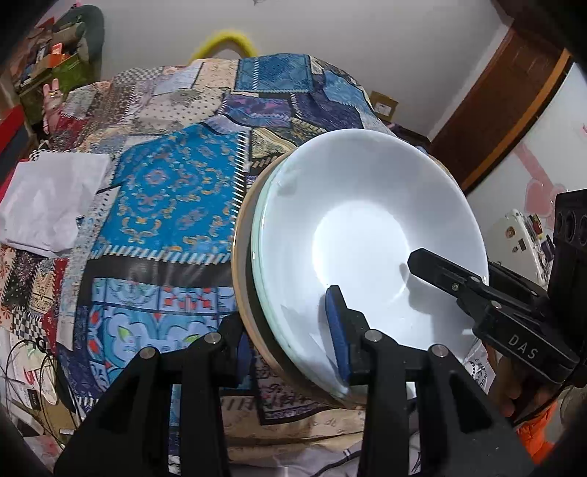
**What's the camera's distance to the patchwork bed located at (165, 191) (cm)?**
26.7 centimetres

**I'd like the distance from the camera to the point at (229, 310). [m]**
0.221 metres

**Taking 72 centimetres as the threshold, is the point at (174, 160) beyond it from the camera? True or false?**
false

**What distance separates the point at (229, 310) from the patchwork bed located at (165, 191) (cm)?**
18.2 centimetres

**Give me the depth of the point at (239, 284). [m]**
0.085 metres

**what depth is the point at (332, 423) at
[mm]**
176 millimetres

